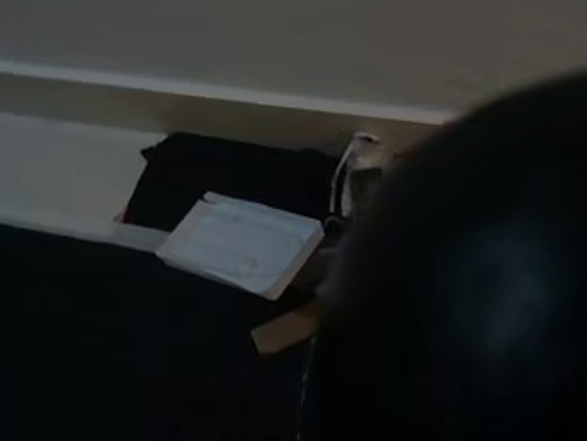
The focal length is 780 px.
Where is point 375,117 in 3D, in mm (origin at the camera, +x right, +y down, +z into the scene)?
(79, -98, 737)

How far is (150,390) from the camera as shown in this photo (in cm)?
72.5

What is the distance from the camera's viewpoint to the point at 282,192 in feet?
2.578

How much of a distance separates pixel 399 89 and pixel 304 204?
0.150 meters

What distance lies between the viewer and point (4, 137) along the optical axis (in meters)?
0.925

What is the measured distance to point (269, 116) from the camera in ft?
2.576

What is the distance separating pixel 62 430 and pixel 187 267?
0.598 feet

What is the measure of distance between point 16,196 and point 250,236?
29.1 centimetres

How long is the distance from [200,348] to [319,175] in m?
0.205

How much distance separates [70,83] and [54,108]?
2.19 inches

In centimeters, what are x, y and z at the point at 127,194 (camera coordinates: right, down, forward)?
(-17.1, -2.8, 84.1)

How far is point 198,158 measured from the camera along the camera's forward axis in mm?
836

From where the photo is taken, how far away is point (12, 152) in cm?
91.0

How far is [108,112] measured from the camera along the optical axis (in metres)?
0.870

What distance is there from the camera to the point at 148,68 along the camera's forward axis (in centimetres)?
80.2

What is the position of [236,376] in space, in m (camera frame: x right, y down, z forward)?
(-0.049, 0.141, 0.712)

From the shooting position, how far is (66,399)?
740 millimetres
